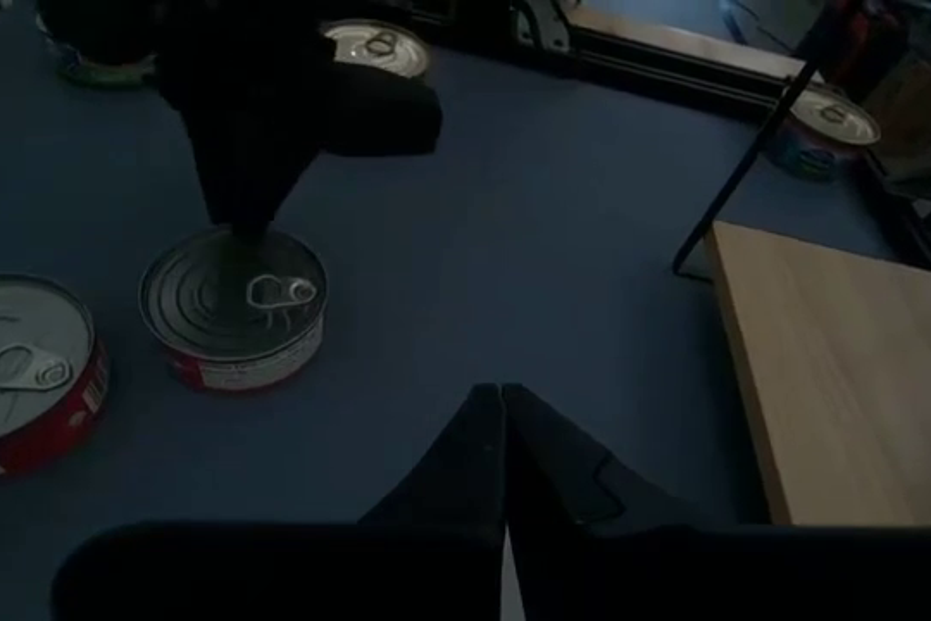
Prompt: Give the 3D distance separating the silver-lidded tin near (376, 43) and the silver-lidded can near (235, 295). Roughly is fine.
Response: About 24 cm.

Prompt: The silver-lidded can near (235, 295) less wide than 10 cm?
Response: Yes

Prompt: How far is the silver-lidded tin near (376, 43) from where the picture was taken? Roughly is fine.
Response: Around 41 cm.

